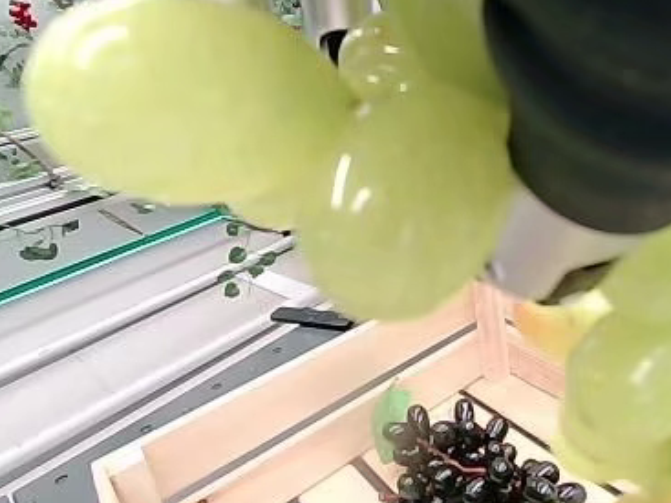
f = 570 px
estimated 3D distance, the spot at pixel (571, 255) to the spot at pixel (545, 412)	51.9 centimetres
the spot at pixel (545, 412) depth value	53.9 centimetres
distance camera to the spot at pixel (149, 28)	8.1 centimetres
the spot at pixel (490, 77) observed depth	7.4 centimetres
